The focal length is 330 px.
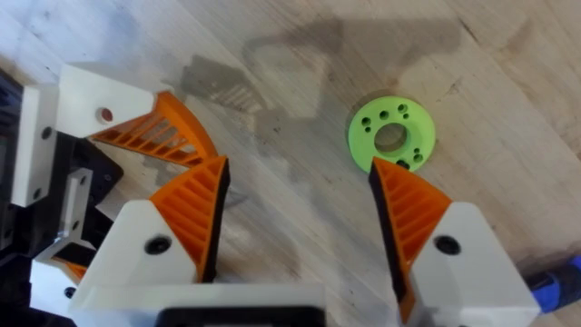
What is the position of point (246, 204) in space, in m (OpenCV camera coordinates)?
(-0.059, 0.056, 0.406)

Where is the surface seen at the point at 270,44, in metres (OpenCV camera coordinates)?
(-0.025, -0.117, 0.339)

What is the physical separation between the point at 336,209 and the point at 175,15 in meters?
0.275

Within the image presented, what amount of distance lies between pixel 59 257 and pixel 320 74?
0.271 metres

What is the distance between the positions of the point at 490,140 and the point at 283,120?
0.224 metres

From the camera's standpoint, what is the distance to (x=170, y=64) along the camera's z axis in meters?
0.355

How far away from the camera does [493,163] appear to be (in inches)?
14.35

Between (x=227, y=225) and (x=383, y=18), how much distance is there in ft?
0.969

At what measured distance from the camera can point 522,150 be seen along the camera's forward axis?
1.172 feet

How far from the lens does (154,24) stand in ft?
1.123

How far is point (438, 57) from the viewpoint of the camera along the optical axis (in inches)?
13.06

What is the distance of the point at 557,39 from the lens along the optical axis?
319 millimetres

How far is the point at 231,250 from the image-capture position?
429 mm

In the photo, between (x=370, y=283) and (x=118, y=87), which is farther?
(x=370, y=283)

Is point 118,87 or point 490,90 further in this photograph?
point 490,90

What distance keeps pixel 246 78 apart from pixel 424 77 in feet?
0.604

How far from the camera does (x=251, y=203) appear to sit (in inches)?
15.95

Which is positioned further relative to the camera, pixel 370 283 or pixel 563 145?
pixel 370 283

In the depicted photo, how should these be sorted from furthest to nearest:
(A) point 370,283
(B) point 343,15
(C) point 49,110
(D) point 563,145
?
(A) point 370,283
(D) point 563,145
(B) point 343,15
(C) point 49,110

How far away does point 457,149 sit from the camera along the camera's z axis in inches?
14.28

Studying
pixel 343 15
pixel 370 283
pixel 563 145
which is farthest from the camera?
pixel 370 283

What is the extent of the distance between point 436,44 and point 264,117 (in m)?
0.190

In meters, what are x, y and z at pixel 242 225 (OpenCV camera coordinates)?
(-0.065, 0.084, 0.417)
